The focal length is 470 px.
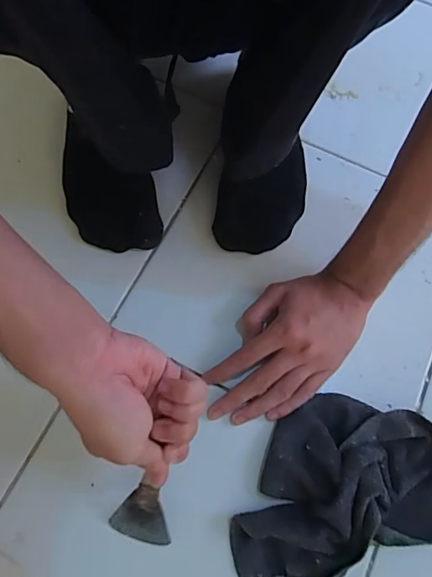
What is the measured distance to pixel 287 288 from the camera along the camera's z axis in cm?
45.3

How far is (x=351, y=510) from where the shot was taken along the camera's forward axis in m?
0.385

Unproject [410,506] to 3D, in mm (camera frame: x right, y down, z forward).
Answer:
(164, 184, 412)

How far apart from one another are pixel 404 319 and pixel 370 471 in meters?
0.165

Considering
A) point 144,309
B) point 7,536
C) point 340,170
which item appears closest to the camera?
point 7,536

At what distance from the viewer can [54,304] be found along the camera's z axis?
0.292 m

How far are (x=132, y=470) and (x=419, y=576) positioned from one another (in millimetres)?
253

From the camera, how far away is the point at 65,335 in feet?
0.943

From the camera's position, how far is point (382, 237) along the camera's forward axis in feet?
1.298

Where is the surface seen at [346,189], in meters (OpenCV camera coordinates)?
(0.145, -0.111, 0.531)

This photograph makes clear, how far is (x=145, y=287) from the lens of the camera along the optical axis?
1.580 feet

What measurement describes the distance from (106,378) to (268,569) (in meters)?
0.226

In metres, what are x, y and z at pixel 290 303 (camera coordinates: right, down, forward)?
(0.068, 0.013, 0.439)

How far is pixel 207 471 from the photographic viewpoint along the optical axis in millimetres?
427

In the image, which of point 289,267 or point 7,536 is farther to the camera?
point 289,267

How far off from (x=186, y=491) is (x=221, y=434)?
0.187ft

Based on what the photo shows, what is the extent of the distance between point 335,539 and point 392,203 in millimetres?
270

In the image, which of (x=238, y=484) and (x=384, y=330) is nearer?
(x=238, y=484)

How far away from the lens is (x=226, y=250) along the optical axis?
49.7 centimetres

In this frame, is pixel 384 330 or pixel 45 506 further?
pixel 384 330

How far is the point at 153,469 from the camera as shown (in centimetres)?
35.1

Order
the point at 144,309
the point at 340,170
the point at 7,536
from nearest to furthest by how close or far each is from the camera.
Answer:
the point at 7,536
the point at 144,309
the point at 340,170

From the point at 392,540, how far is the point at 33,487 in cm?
30.4
